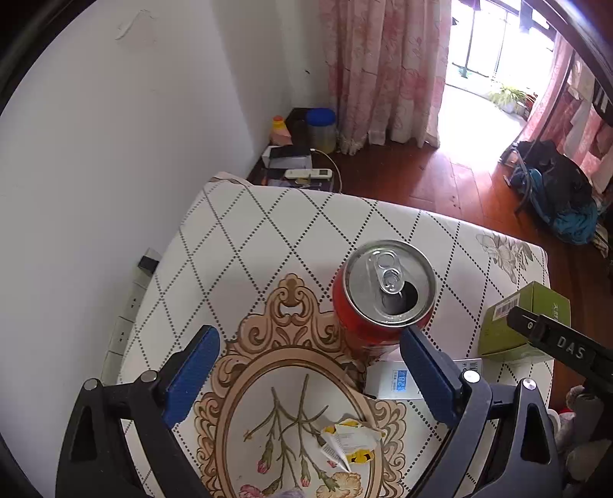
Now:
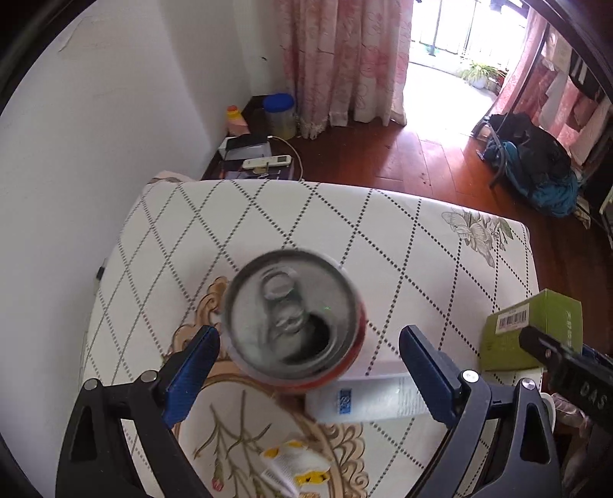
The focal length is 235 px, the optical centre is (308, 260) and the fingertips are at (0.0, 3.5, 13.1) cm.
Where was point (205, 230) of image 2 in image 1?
[276, 230]
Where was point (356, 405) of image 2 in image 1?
[409, 384]
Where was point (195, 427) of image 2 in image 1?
[250, 410]
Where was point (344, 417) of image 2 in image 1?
[400, 395]
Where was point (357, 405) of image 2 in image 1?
[410, 384]
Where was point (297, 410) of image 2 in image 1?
[357, 390]
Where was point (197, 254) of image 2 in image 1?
[267, 252]
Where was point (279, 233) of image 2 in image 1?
[345, 241]
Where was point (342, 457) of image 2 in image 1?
[386, 438]
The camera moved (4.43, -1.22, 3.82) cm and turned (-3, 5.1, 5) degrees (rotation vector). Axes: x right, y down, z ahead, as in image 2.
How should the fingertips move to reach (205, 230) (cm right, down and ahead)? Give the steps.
Same point in image 1: (276, 230)
Lens distortion: too large to triangulate
Estimated depth ≈ 23.7 cm
Right of the camera ≈ -11.2 cm
Down from the camera ≈ -3.3 cm
From the fingertips = (right, down, depth) - fingertips = (-11.2, -3.3, 23.7) - (0.0, 3.5, 13.1) = (-11.2, -6.8, 10.6) cm
Between the fingers? no
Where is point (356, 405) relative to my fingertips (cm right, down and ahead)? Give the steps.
Same point in image 1: (409, 384)
Lens distortion: large, but it mostly cancels out here
With the camera's turn undone = (409, 384) rotated by (3, -5.1, -5) degrees = (392, 357)
Parallax in y = 357 - 405 = -48 px
Pixels from centre = 357 - 260 = 97 px
Depth = (focal length × move down - pixels from centre × move ahead) / parallax = (235 × (-1.22) - 97 × 3.82) / (-48) = (-286.7 - 370.54) / (-48) = -657.24 / (-48) = 13.7 cm
Right of the camera ≈ 3.3 cm
Down from the camera ≈ 10.0 cm
From the fingertips = (right, down, depth) - fingertips = (3.3, 10.0, 13.7) - (0.0, 3.5, 13.1) = (3.3, 6.5, 0.6) cm
Between the fingers? no
